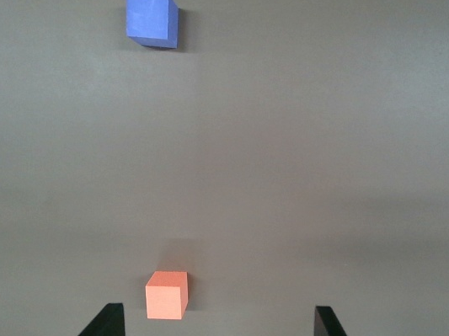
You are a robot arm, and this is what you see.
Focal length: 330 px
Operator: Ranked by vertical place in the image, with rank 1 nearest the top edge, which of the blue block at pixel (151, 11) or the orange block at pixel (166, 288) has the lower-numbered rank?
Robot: the blue block
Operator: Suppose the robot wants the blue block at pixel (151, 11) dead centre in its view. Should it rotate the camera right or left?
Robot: left
